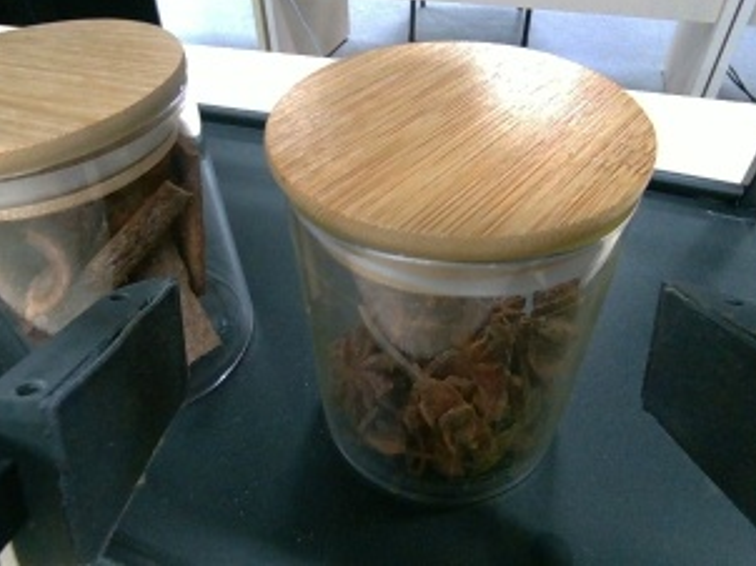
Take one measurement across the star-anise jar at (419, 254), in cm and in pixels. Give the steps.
Actual size: about 10.5 cm
Edges: (345, 456), (497, 45)
Apparent size = sqrt((497 - 345)^2 + (456 - 45)^2) = 438 px
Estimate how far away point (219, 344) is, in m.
0.16
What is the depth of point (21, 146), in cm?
9.3
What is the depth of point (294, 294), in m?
0.19
